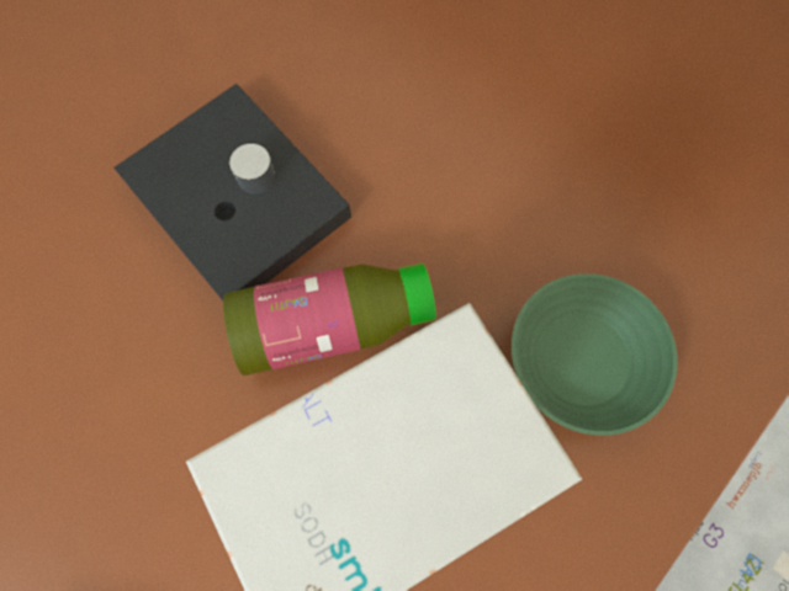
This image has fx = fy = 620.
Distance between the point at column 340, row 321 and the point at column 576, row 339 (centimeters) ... 13 cm
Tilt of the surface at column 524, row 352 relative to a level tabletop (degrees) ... 49°
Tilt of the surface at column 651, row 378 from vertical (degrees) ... 42°
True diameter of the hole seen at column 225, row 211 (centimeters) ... 1 cm
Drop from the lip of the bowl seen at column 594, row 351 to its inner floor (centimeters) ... 2 cm
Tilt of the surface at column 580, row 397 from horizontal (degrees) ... 1°
